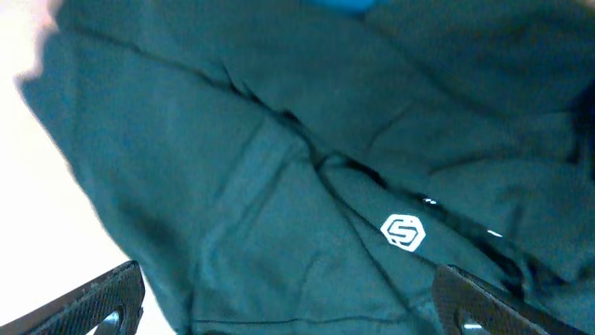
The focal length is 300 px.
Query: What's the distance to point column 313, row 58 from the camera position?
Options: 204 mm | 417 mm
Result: 204 mm
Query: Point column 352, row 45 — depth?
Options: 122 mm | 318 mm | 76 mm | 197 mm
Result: 197 mm
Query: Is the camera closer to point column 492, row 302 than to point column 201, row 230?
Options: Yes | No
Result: Yes
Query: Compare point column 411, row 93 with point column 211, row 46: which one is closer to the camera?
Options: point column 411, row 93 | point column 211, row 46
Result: point column 411, row 93
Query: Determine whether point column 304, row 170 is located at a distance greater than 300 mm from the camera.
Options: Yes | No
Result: No
